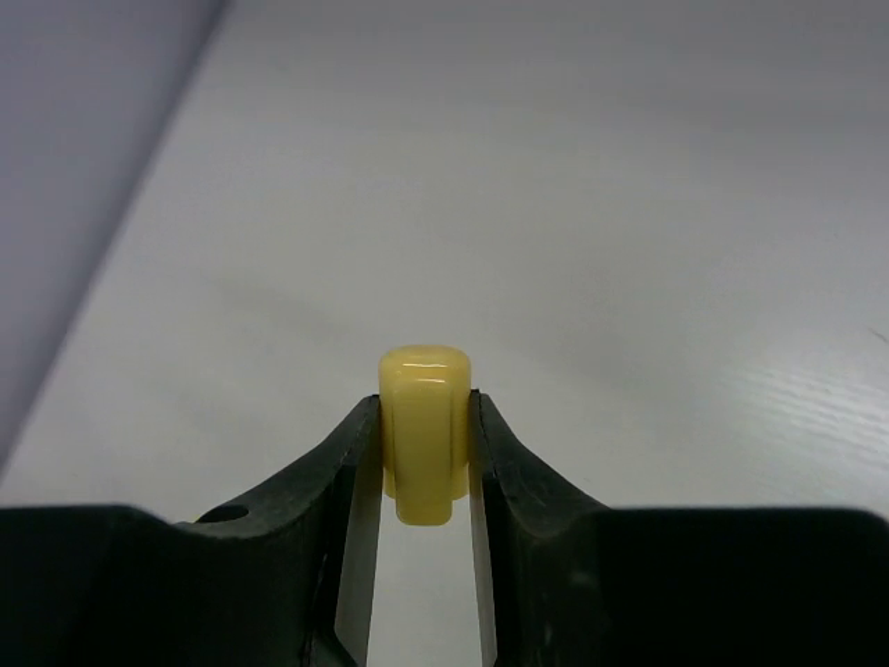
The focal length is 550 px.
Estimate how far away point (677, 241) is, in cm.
32.6
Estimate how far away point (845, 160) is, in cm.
29.9
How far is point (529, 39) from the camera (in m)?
0.410
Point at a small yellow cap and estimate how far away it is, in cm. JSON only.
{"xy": [422, 418], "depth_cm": 13.6}
